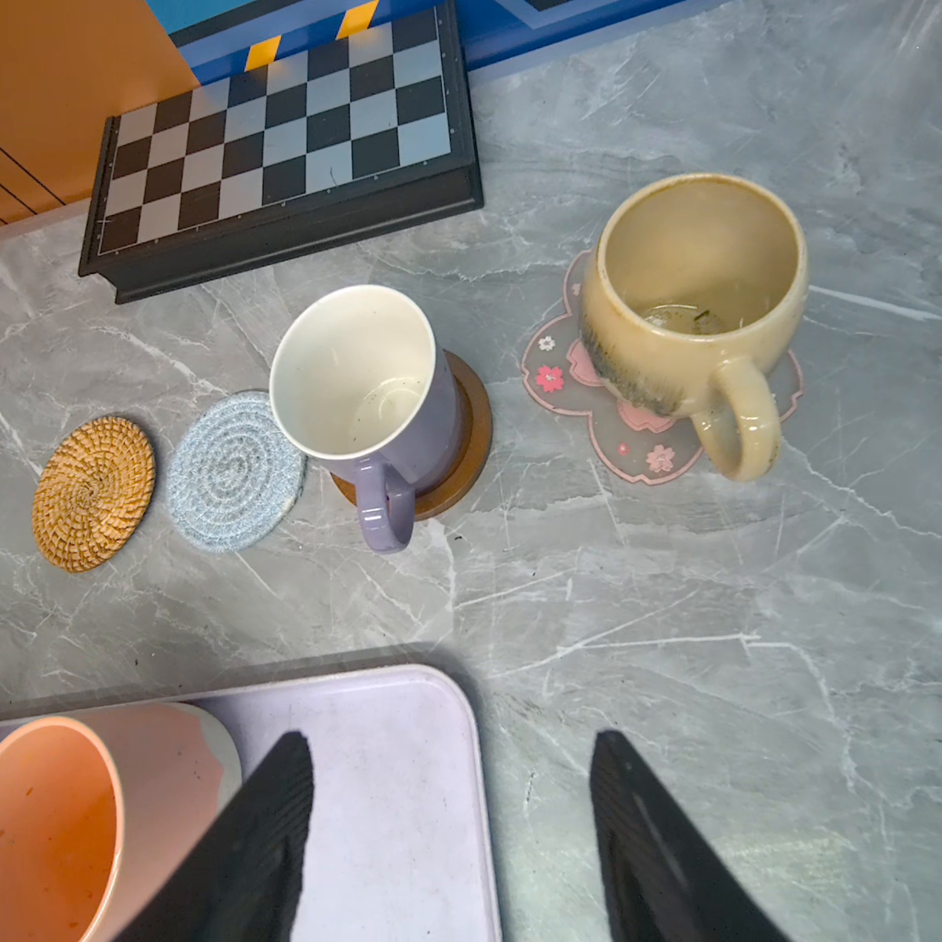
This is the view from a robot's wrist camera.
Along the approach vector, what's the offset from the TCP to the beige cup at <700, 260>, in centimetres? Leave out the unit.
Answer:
24
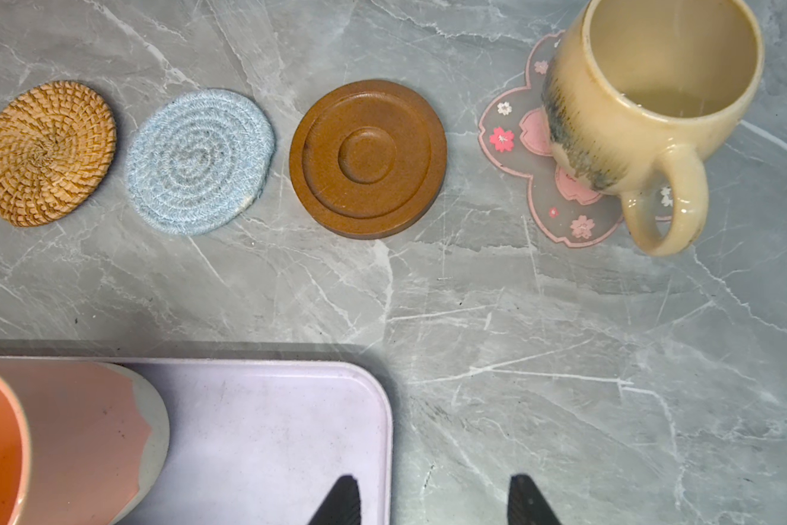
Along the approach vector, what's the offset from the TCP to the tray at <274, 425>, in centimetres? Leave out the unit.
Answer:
12
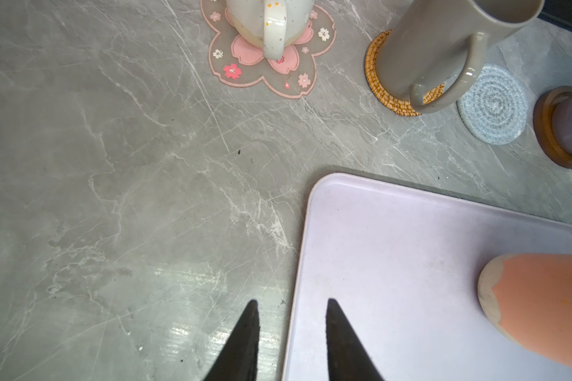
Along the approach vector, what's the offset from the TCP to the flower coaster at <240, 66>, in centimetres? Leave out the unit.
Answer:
22
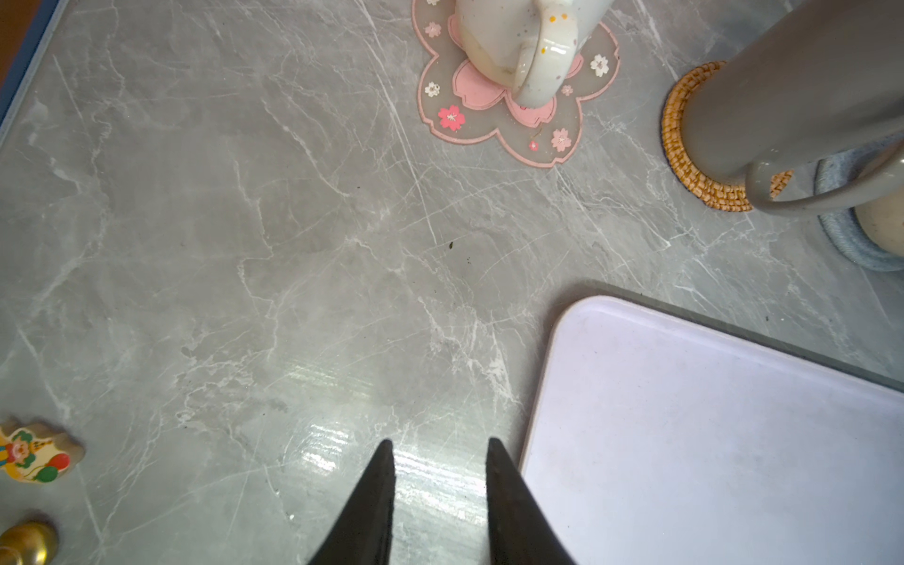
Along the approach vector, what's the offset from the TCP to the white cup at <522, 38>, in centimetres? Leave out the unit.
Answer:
14
